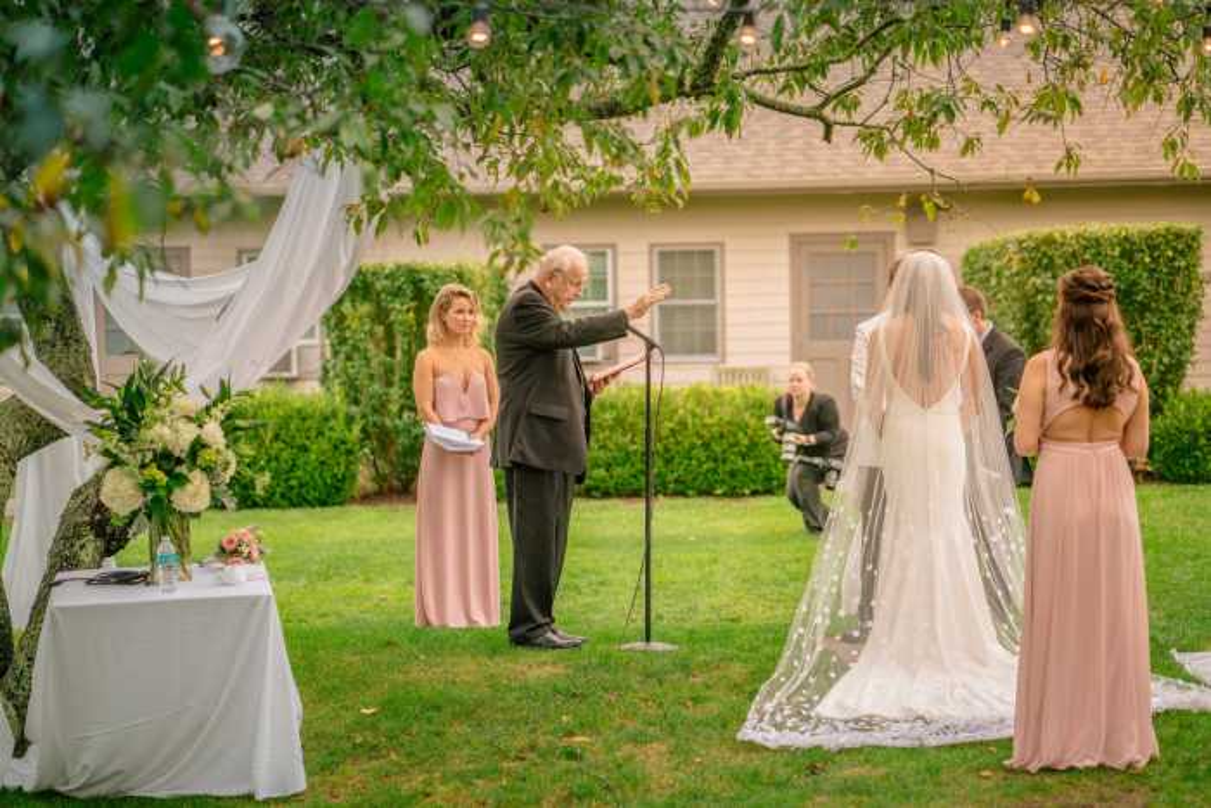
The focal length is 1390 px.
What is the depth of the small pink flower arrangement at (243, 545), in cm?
620.7
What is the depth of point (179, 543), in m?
6.031
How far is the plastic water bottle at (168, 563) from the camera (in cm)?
582.4
